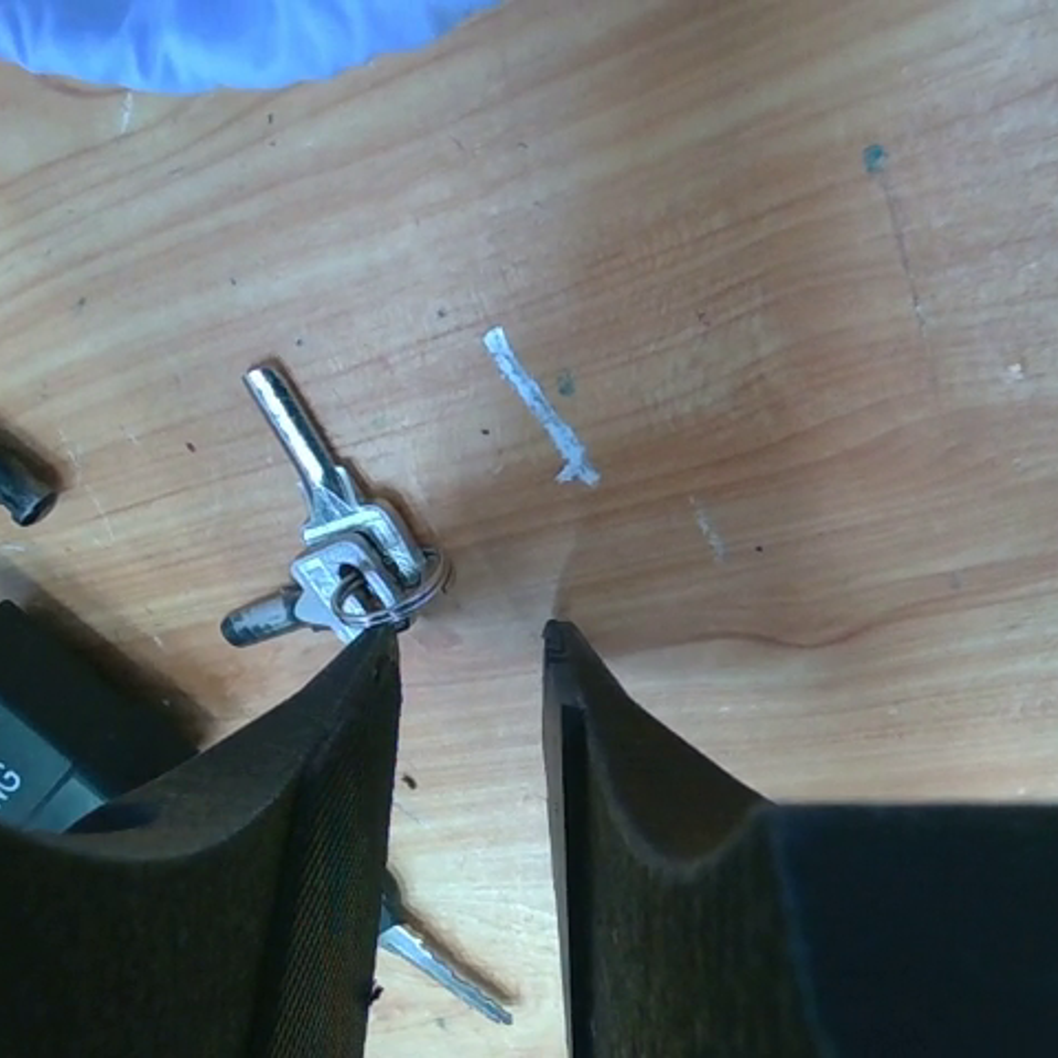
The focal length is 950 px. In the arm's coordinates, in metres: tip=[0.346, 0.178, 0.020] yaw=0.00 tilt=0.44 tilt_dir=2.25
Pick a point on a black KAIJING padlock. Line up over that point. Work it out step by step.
Black KAIJING padlock: at (18, 737)
Where the gripper would land: (485, 628)
Error right in the image ≈ -0.078 m
Error up in the image ≈ -0.023 m
Image right, in the arm's axes = (cos(yaw), sin(yaw)) = (cos(0.00), sin(0.00)) = (1.000, 0.000)
Image up, in the arm's axes = (-sin(yaw), cos(yaw)) = (0.000, 1.000)
Move = error right * image right + error up * image up = -0.078 * (1.000, 0.000) + (-0.023) * (0.000, 1.000) = (-0.078, -0.023) m
New position = tip + move = (0.346, 0.178) + (-0.078, -0.023) = (0.268, 0.155) m
Length of the move = sqrt((-0.078)^2 + (-0.023)^2) = 0.081 m
Already lined up (within 0.02 m)? 0.081 >= 0.02, so no
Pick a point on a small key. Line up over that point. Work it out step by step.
Small key: at (402, 942)
Where the gripper would land: (485, 628)
Error right in the image ≈ -0.019 m
Error up in the image ≈ -0.085 m
Image right, in the arm's axes = (cos(yaw), sin(yaw)) = (cos(0.00), sin(0.00)) = (1.000, 0.000)
Image up, in the arm's axes = (-sin(yaw), cos(yaw)) = (0.000, 1.000)
Move = error right * image right + error up * image up = -0.019 * (1.000, 0.000) + (-0.085) * (0.000, 1.000) = (-0.019, -0.085) m
New position = tip + move = (0.346, 0.178) + (-0.019, -0.085) = (0.327, 0.093) m
Length of the move = sqrt((-0.019)^2 + (-0.085)^2) = 0.087 m
Already lined up (within 0.02 m)? 0.087 >= 0.02, so no
